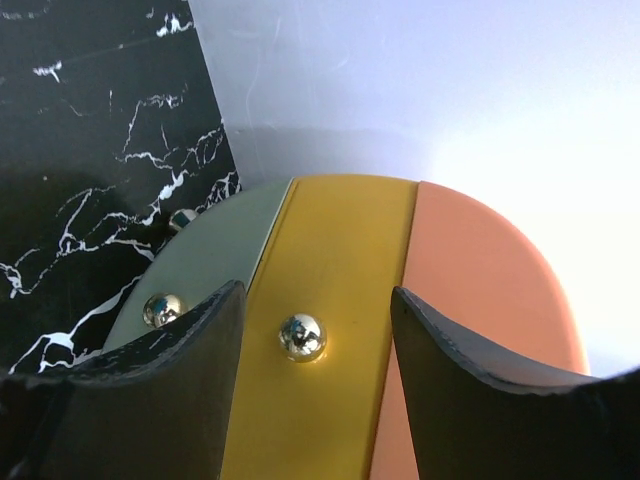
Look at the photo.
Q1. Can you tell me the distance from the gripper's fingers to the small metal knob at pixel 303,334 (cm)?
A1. Distance is 3cm.

